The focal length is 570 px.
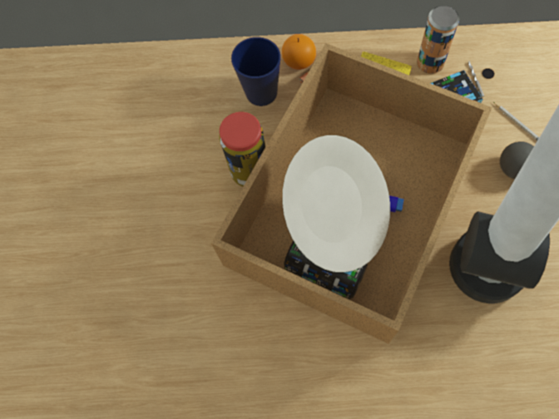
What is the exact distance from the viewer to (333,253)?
87.3cm

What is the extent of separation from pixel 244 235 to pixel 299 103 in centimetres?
23.9

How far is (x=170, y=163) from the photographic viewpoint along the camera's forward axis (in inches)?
41.22

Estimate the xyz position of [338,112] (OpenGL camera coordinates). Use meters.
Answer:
(0.109, 0.180, -1.062)

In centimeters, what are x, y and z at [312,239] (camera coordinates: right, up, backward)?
(4.9, -4.4, -85.8)

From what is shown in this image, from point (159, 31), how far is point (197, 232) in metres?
1.566

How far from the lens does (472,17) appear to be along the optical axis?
226.7 centimetres

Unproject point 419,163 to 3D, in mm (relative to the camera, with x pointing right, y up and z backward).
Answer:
(251, 83, -1014)

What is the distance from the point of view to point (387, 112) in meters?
1.056

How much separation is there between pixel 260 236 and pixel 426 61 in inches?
17.67

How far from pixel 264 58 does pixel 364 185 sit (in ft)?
1.027

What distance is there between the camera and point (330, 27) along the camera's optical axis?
7.500ft

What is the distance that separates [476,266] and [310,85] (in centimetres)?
40.1

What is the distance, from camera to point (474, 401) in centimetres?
86.4

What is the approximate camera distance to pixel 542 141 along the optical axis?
644 mm

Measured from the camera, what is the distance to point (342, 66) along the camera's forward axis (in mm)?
997

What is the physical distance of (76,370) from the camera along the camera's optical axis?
36.26 inches
